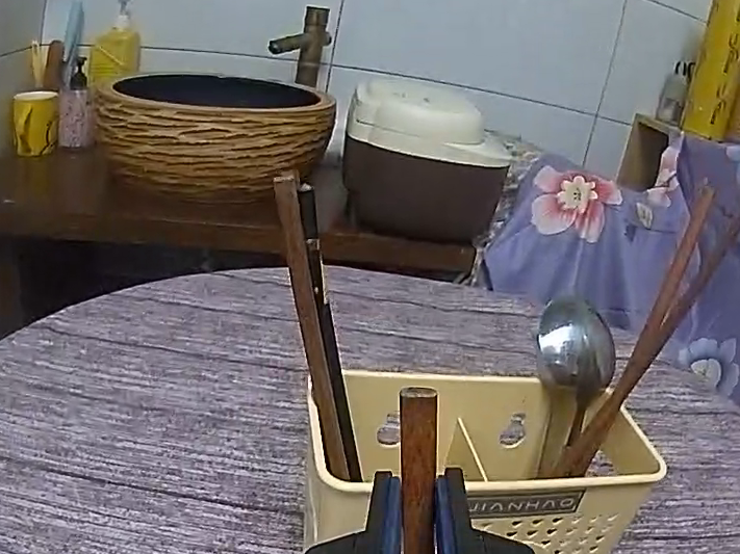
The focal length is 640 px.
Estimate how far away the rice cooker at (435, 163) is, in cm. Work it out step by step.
Actual span ≈ 22.3 cm
Edges: (343, 147), (506, 176)
Span in pixels = √((506 - 343)² + (176 - 147)²) = 166 px
Distance from the camera = focal length · actual span / span in pixels = 640 · 22.3 / 166 = 86.0 cm
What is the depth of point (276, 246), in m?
0.832
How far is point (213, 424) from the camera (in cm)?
44.9
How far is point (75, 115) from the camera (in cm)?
95.7
